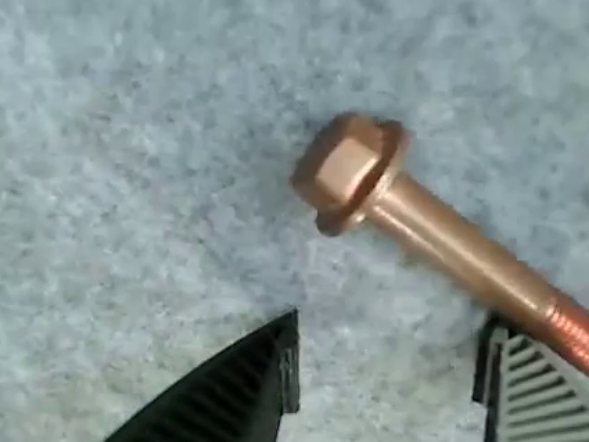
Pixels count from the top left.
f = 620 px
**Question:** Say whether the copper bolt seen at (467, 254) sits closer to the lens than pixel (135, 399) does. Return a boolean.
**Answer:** true

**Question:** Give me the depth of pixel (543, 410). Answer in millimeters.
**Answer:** 93 millimeters

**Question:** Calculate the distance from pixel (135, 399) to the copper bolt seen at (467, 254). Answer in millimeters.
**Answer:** 89 millimeters

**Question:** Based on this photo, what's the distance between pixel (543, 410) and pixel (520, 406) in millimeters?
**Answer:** 3 millimeters

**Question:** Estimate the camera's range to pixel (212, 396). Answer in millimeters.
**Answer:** 104 millimeters

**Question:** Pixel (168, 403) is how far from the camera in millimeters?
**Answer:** 101 millimeters

